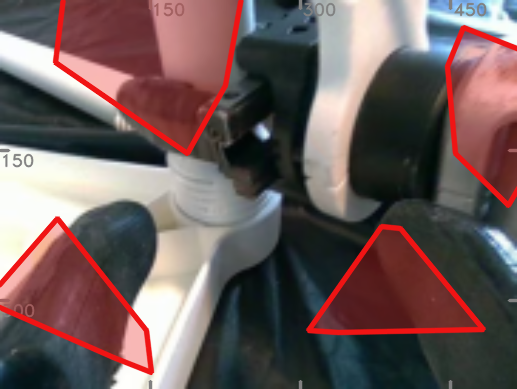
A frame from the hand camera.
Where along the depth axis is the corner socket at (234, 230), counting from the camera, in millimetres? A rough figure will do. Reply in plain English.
The depth is 182 millimetres.
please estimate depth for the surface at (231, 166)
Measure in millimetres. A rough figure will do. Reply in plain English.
It's about 128 millimetres away.
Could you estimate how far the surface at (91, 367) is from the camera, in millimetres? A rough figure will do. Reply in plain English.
It's roughly 63 millimetres from the lens.
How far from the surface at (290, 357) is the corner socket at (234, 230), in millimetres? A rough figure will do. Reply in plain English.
That's roughly 54 millimetres.
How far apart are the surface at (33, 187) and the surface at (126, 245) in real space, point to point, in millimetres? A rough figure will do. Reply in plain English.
Looks like 179 millimetres.
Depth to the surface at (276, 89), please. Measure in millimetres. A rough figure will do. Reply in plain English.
I'd estimate 122 millimetres.
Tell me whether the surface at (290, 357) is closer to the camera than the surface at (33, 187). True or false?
true
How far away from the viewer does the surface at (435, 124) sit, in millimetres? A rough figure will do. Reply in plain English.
101 millimetres or so.
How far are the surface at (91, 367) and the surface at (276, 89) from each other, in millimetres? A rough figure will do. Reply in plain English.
Straight line: 85 millimetres.
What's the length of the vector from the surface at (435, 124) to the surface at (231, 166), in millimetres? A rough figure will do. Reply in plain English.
Straight line: 55 millimetres.
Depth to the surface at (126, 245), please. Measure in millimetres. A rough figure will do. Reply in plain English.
Somewhere near 82 millimetres.
